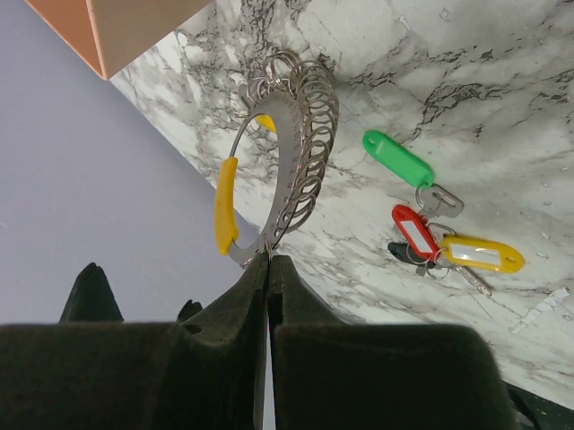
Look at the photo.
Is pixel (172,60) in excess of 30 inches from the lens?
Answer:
no
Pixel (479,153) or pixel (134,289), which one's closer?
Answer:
pixel (479,153)
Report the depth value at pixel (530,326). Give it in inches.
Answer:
9.7 inches
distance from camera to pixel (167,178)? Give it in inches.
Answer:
23.5 inches
